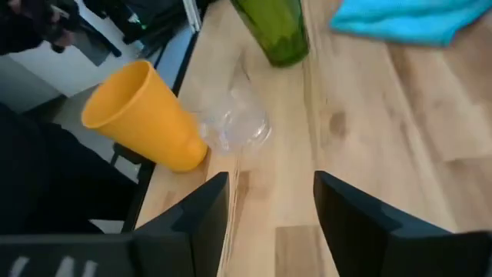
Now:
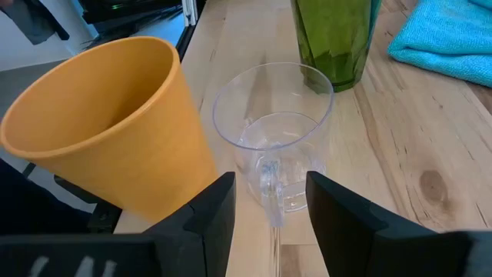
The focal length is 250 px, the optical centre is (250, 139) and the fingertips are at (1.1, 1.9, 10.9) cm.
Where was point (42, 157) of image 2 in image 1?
[97, 127]
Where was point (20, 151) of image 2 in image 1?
[89, 125]
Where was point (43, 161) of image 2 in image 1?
[99, 129]
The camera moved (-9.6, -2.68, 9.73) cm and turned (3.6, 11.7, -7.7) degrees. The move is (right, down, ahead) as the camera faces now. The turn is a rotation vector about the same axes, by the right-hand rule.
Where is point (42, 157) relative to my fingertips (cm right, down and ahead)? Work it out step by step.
In image 1: (97, 127)
Lens distortion: small
With the camera's turn undone = (97, 127) rotated by (-3.6, -11.7, 7.7) degrees = (19, 115)
Parallax in y = 115 - 157 = -42 px
Pixels from centre = 115 - 139 = -24 px
Depth = (focal length * move down - pixels from centre * move ahead) / parallax = (250 * (-2.68) - (-24) * 9.73) / (-42) = (-670 - (-233.52)) / (-42) = -436.48 / (-42) = 10.4 cm
Right of the camera ~ -8.8 cm
Down from the camera ~ 0.7 cm
Offset = (right, down, depth) - fingertips = (-8.8, 0.7, 10.4) - (1.1, 1.9, 10.9) = (-9.9, -1.2, -0.5) cm
Would closing now pinch that exact spot? no
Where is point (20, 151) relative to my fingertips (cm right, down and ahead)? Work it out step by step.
In image 1: (89, 125)
Lens distortion: small
With the camera's turn undone = (89, 125) rotated by (-3.6, -11.7, 7.7) degrees = (9, 111)
Parallax in y = 111 - 151 = -40 px
Pixels from centre = 111 - 139 = -28 px
Depth = (focal length * move down - pixels from centre * move ahead) / parallax = (250 * (-2.68) - (-28) * 9.73) / (-40) = (-670 - (-272.44)) / (-40) = -397.56 / (-40) = 9.9 cm
Right of the camera = (x - centre x) * depth / focal length = (20 - 250) * 9.9 / 250 = -9.1 cm
Down from the camera = (y - centre y) * depth / focal length = (151 - 139) * 9.9 / 250 = 0.5 cm
Offset = (right, down, depth) - fingertips = (-9.1, 0.5, 9.9) - (1.1, 1.9, 10.9) = (-10.2, -1.4, -1.0) cm
Would closing now pinch that exact spot? no
